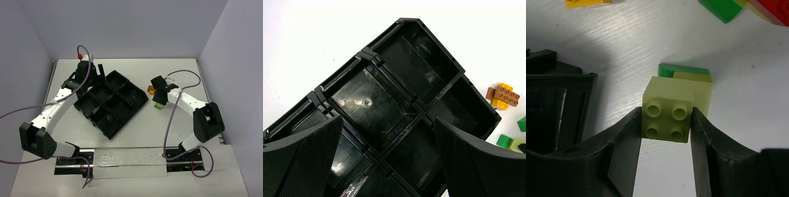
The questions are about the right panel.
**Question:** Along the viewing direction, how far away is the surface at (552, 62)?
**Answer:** 20.1 cm

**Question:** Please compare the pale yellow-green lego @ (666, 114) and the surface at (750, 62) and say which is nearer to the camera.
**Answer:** The pale yellow-green lego @ (666, 114)

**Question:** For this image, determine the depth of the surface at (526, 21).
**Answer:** 20.2 cm

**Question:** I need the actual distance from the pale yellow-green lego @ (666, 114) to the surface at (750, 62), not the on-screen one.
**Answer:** 10.0 cm

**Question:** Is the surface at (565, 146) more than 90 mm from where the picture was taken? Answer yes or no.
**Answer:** Yes

